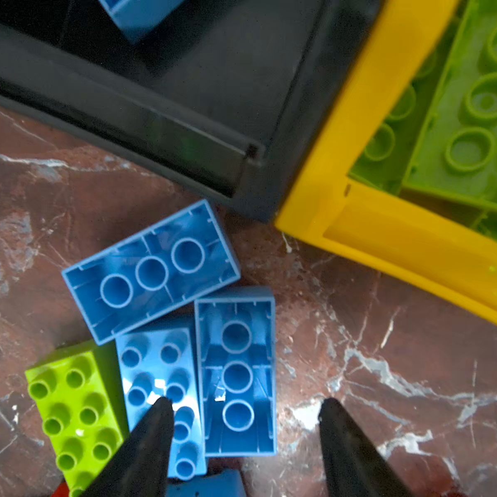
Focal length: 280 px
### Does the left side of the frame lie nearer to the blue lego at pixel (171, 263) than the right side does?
yes

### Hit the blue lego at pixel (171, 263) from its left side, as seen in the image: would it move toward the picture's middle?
yes

